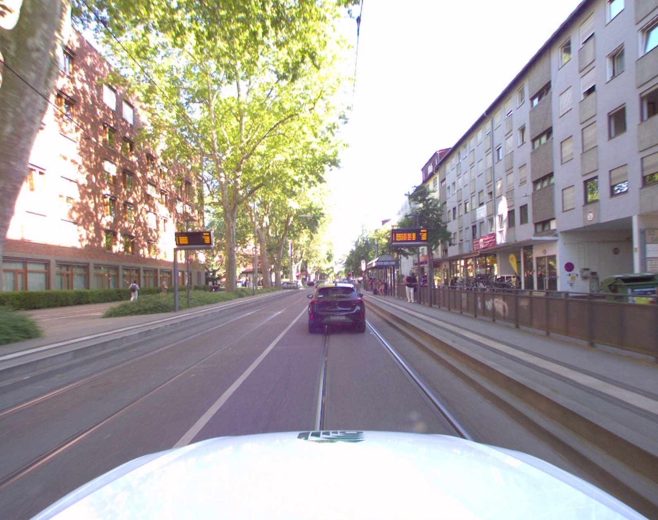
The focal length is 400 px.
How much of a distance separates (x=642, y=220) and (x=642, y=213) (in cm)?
29

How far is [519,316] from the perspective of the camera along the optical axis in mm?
9854

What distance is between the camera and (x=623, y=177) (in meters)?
19.0

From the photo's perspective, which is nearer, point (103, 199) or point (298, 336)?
point (298, 336)

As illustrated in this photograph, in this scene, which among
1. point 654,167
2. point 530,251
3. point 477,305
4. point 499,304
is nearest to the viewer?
point 499,304

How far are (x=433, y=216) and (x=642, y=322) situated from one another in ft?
110

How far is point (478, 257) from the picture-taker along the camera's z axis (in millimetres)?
38169

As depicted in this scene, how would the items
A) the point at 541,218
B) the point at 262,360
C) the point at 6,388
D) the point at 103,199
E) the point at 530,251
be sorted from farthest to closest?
1. the point at 103,199
2. the point at 530,251
3. the point at 541,218
4. the point at 262,360
5. the point at 6,388

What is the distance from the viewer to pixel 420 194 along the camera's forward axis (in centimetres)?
3861

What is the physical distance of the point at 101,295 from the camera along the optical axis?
29712 millimetres

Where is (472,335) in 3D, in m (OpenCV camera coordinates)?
(2.99, 1.56, 8.33)

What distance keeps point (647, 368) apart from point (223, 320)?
14141mm

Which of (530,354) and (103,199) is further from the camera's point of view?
(103,199)

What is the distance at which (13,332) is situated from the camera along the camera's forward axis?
863 centimetres

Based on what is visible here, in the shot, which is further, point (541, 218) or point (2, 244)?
point (541, 218)

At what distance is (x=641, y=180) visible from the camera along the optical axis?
58.5 feet

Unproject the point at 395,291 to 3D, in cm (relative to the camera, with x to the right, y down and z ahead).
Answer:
(481, 233, 2910)

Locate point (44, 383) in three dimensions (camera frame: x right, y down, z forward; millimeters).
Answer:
(-4508, 1931, 6249)

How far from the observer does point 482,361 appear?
5735 millimetres

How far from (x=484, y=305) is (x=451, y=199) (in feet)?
117

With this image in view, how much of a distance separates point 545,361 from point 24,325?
10598mm

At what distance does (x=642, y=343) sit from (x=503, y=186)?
93.3 ft

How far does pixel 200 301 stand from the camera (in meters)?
22.5
